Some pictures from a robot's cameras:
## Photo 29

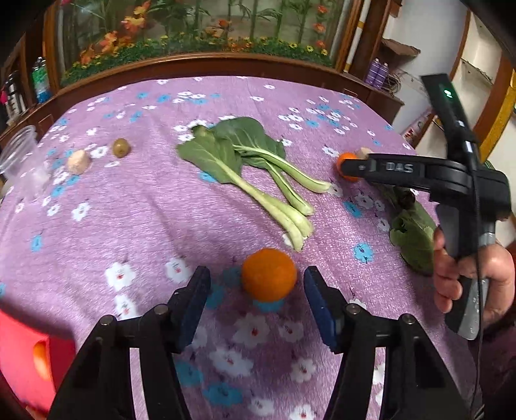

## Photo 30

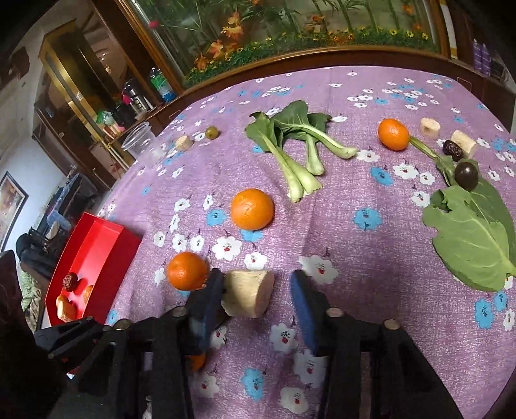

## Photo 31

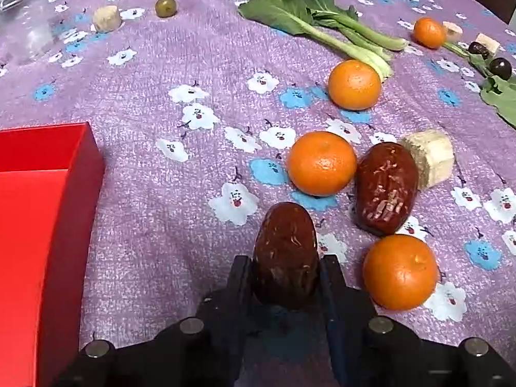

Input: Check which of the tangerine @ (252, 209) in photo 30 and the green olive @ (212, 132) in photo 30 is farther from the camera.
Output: the green olive
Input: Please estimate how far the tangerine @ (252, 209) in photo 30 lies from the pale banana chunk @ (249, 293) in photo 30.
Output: roughly 2.6 inches
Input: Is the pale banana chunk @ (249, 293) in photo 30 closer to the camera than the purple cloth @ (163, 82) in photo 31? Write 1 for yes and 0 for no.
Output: 1
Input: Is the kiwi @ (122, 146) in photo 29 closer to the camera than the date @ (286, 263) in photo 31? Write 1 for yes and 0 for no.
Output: 0
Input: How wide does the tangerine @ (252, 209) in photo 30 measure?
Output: roughly 1.5 inches
